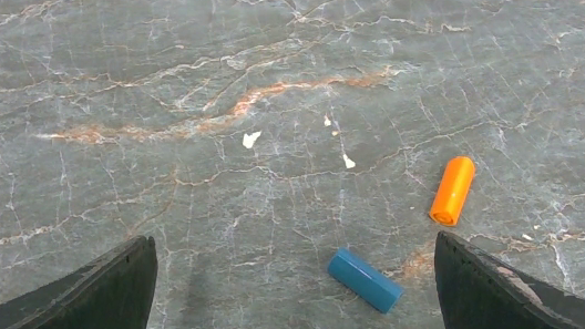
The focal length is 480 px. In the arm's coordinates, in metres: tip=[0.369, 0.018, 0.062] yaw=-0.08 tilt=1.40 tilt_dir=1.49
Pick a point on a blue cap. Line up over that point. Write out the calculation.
Blue cap: at (350, 270)
Where the gripper would land: (293, 295)
Error right in the image ≈ 0.023 m
Error up in the image ≈ 0.007 m
Image right, in the arm's axes = (cos(yaw), sin(yaw)) = (cos(-0.08), sin(-0.08)) = (0.997, -0.080)
Image up, in the arm's axes = (-sin(yaw), cos(yaw)) = (0.080, 0.997)
Move = error right · image right + error up · image up = 0.023 · (0.997, -0.080) + 0.007 · (0.080, 0.997) = (0.023, 0.005) m
Target = tip + move = (0.369, 0.018) + (0.023, 0.005) = (0.392, 0.023) m
Length of the move = √(0.023² + 0.005²) = 0.024 m
Lined up before moving (within 0.02 m)? 0.024 ≥ 0.02, so no
